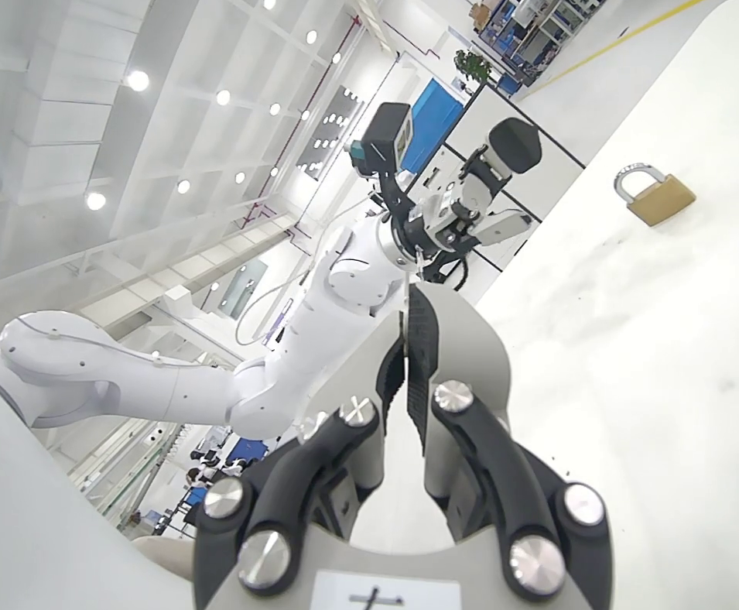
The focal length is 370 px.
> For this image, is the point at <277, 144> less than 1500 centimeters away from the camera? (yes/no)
Yes.
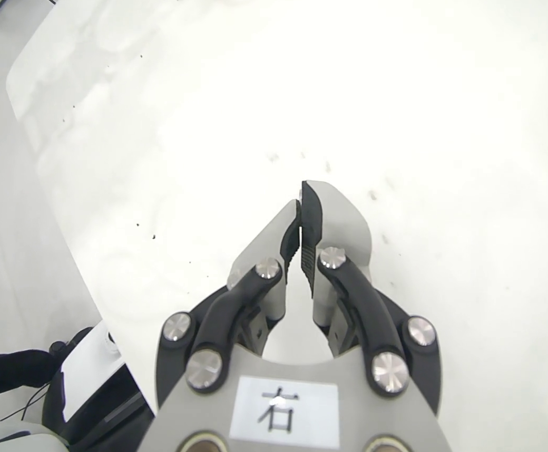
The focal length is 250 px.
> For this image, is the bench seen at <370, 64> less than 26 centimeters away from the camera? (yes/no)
Yes.
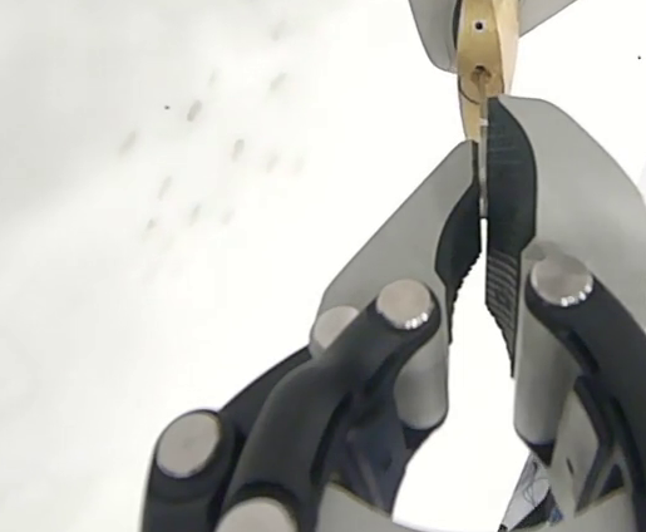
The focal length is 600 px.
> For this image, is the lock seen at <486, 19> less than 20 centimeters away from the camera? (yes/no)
Yes.
